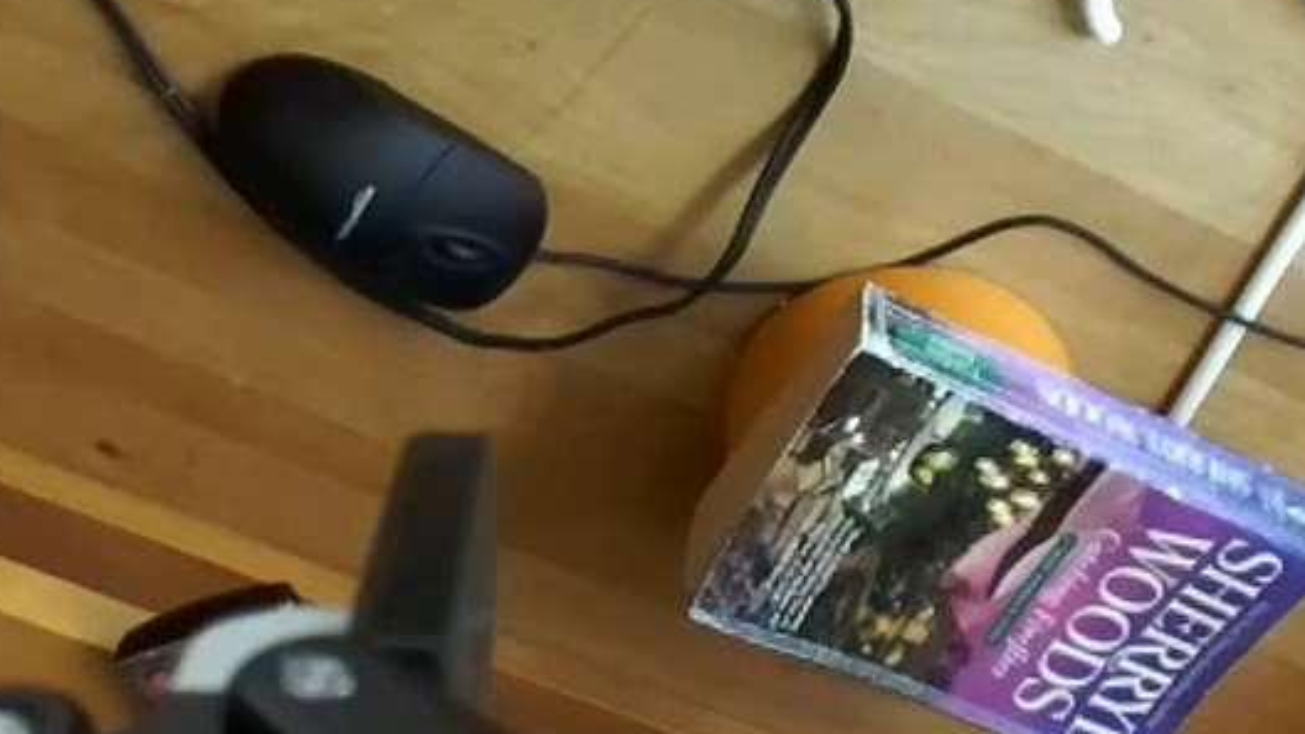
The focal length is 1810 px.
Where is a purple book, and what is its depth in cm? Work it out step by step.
Location: (972, 537)
Endpoints: (749, 438), (1236, 657)
Size in the image = sqrt((1236 - 749)^2 + (657 - 438)^2) = 534 px
Actual size: about 17.2 cm
Depth = focal length * actual size / size in the image = 1810 * 17.2 / 534 = 58.3 cm
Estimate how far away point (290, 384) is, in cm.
62.5
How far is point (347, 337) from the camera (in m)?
0.613
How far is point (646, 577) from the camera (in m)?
0.668
